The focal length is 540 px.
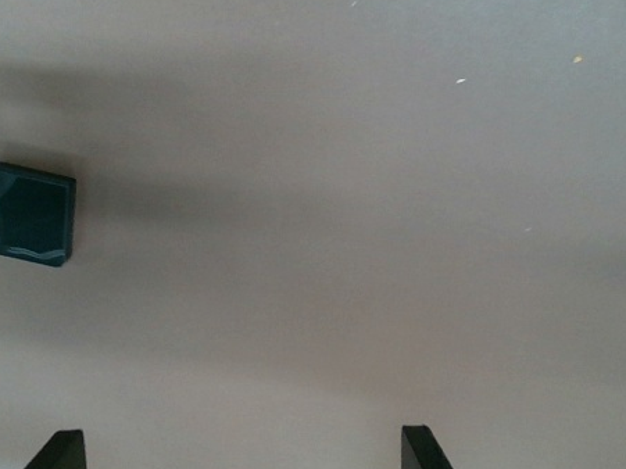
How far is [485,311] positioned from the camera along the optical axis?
48.3 cm

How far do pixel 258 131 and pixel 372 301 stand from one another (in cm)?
18.0

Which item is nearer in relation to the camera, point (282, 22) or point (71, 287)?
point (282, 22)

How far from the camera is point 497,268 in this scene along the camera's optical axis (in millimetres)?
467

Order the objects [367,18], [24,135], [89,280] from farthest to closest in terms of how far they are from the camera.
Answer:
[89,280] > [24,135] > [367,18]

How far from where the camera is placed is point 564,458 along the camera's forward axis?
0.538 metres

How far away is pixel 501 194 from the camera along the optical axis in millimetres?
443

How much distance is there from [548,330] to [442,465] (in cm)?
40.6

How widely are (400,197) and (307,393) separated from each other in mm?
214

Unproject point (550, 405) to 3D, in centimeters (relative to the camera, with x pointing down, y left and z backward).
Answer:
(16.2, -22.3, -51.6)

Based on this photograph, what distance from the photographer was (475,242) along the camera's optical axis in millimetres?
459

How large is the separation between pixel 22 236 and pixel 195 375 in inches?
8.10

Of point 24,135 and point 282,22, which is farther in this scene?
point 24,135

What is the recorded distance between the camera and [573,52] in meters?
0.401

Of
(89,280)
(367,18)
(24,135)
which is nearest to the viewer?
(367,18)

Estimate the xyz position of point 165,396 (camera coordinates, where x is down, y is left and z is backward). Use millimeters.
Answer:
(164, 149, -532)

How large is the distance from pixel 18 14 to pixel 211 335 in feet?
1.031

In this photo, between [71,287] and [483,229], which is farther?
[71,287]

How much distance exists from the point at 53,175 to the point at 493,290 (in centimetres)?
39.0

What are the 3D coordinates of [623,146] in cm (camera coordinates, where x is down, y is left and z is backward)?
(-6.7, -23.8, -42.5)

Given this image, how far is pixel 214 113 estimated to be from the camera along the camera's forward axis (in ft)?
1.400

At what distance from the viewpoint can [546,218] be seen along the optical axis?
1.473 feet

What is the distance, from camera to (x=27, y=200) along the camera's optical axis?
442 mm
